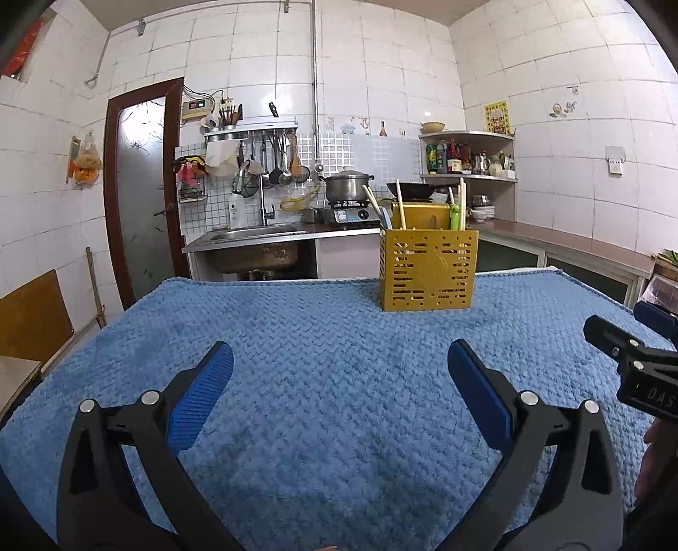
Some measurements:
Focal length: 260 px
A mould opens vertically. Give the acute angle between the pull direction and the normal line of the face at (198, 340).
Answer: 0 degrees
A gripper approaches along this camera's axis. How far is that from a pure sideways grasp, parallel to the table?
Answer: 19 degrees
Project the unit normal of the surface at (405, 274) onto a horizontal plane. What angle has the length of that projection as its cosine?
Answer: 2 degrees
